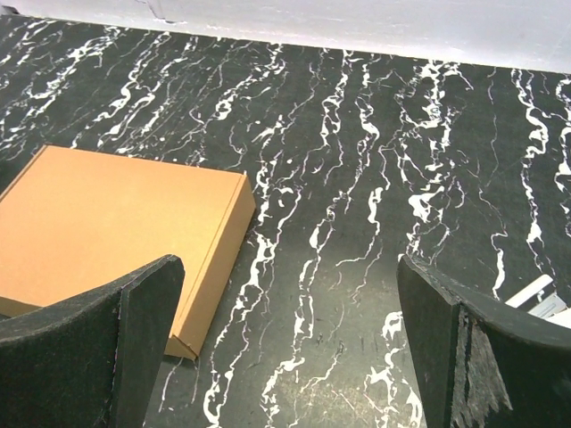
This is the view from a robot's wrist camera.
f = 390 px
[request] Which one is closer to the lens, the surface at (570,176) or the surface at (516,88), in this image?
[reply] the surface at (570,176)
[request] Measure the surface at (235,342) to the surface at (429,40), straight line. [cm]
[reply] approximately 53.3 cm
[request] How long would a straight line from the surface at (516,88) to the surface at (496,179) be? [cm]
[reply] approximately 18.3 cm
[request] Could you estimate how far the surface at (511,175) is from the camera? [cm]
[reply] approximately 45.6 cm
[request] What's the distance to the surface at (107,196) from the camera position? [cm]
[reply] approximately 42.2 cm
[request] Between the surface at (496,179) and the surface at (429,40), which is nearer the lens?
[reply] the surface at (496,179)
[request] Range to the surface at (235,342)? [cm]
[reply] approximately 37.9 cm
